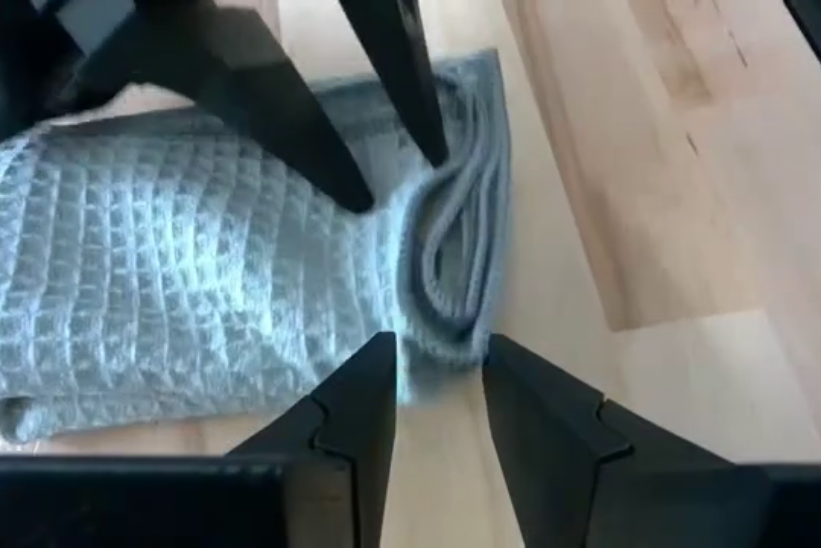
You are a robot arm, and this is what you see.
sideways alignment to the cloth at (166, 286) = 78 mm left
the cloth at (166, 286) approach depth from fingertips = 38 mm
